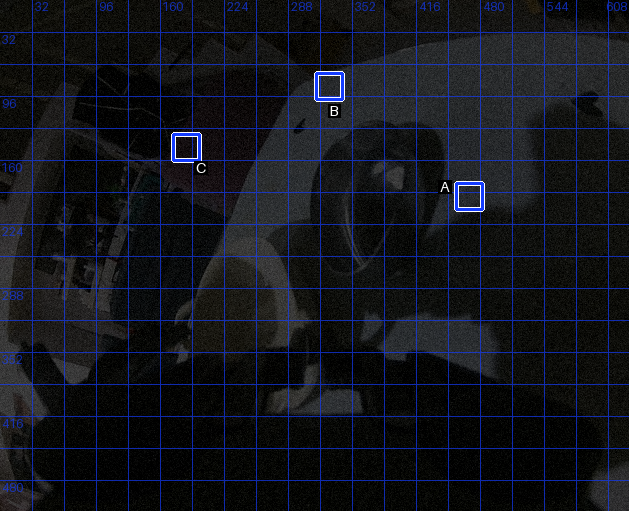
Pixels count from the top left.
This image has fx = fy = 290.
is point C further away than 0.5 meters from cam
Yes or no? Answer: Yes
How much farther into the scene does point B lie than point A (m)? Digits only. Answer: 0.16
